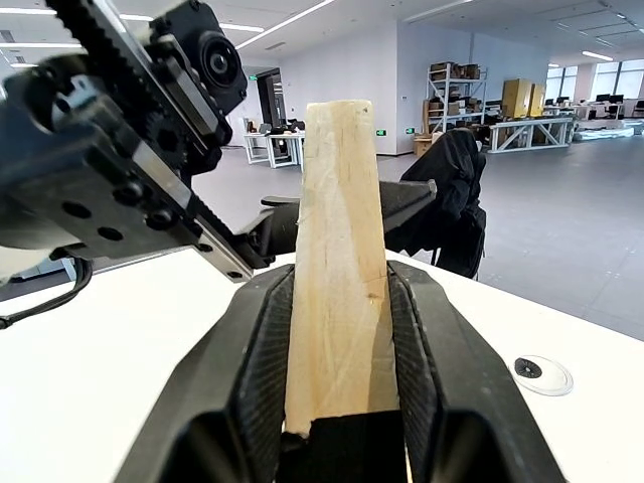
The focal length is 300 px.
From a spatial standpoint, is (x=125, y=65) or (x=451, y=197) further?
(x=451, y=197)

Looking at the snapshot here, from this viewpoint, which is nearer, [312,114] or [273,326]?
[273,326]

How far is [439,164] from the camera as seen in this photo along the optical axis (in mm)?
1155

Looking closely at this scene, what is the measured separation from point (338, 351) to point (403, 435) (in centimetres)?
2.5

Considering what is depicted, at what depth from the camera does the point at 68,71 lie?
0.085 metres

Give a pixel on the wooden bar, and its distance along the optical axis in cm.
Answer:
(341, 262), 9.5 cm

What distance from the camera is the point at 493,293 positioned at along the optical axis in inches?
18.59

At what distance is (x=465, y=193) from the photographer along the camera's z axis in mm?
1203

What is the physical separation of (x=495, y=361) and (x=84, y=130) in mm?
106

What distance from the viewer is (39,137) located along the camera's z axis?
2.94 inches

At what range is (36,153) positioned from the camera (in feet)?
0.244

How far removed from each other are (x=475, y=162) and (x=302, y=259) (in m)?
1.288

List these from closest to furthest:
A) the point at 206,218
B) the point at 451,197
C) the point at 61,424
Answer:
the point at 206,218 < the point at 61,424 < the point at 451,197

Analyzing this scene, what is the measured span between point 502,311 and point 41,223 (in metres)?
0.474

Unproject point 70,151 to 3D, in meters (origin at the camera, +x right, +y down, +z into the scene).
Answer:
(-0.063, -0.025, 0.073)

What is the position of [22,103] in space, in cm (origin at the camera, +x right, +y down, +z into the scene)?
(-7.9, -3.8, 7.6)

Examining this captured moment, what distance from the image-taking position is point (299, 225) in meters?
0.104

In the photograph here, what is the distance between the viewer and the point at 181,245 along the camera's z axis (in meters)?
0.097
